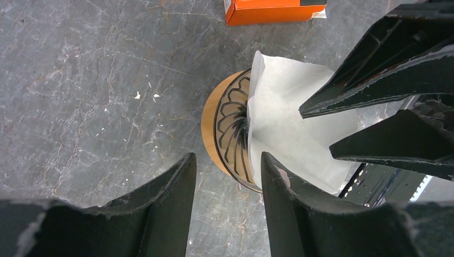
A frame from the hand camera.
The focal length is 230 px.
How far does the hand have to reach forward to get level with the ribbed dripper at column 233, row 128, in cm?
3.6 centimeters along the approach axis.
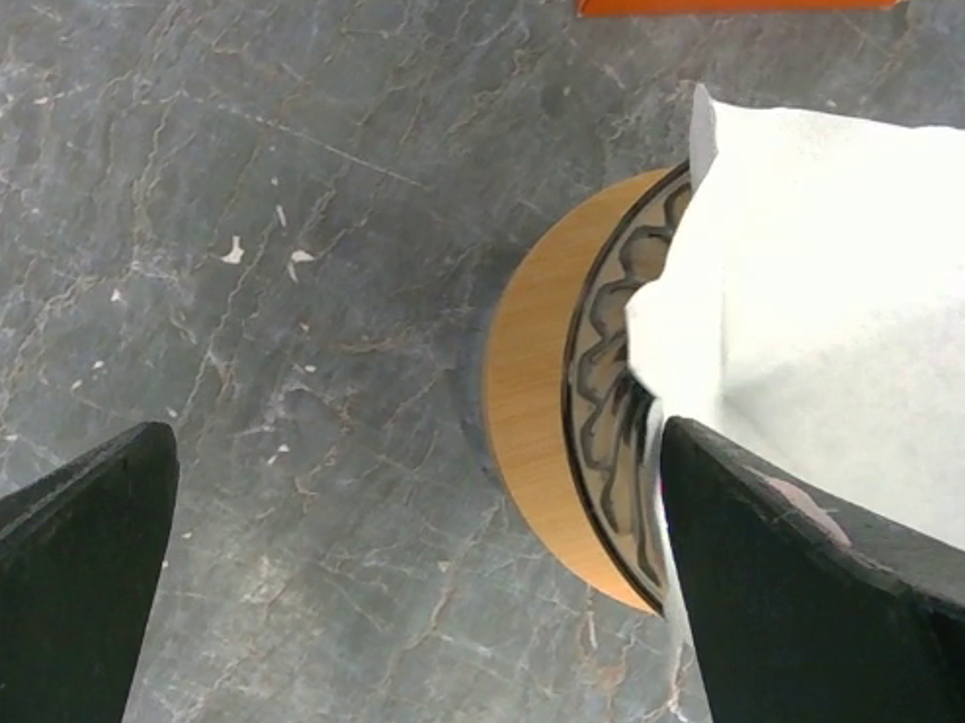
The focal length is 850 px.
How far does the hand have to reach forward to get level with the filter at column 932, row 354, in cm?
0.8 centimeters along the approach axis.
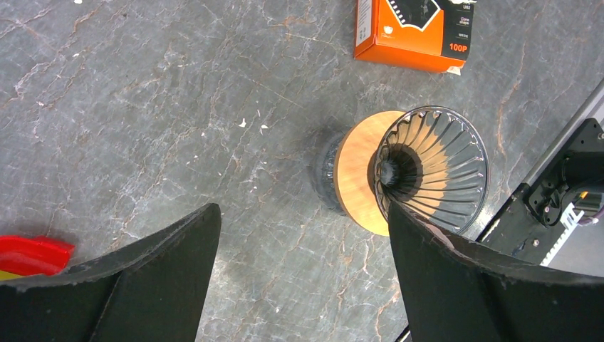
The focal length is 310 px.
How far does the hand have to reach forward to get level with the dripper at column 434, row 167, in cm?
10.5 centimeters along the approach axis.
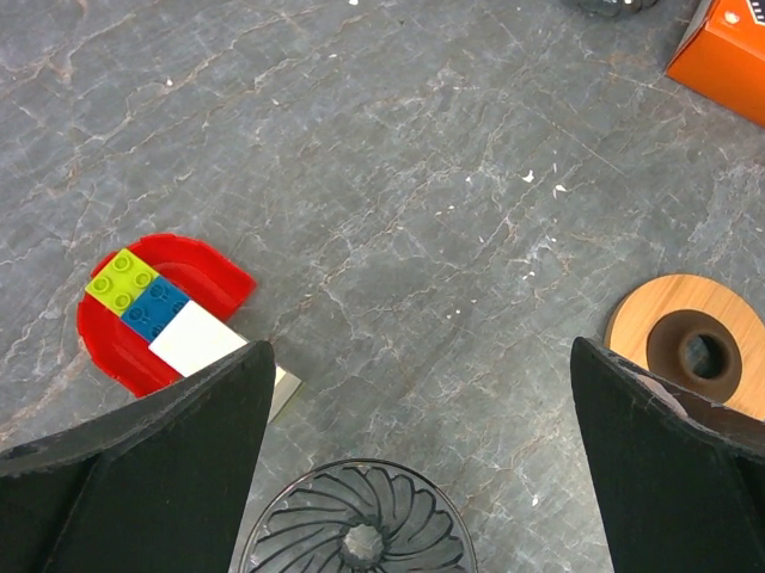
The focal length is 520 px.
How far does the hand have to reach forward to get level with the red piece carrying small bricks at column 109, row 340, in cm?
9.2 centimeters along the approach axis.
